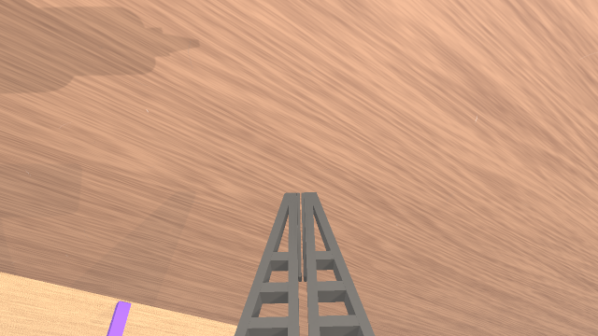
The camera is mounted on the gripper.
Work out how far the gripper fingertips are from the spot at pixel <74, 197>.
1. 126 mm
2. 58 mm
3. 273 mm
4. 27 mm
3
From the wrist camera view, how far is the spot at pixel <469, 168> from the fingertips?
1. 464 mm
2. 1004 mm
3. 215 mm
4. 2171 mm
3
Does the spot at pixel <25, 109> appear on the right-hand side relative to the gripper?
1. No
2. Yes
1
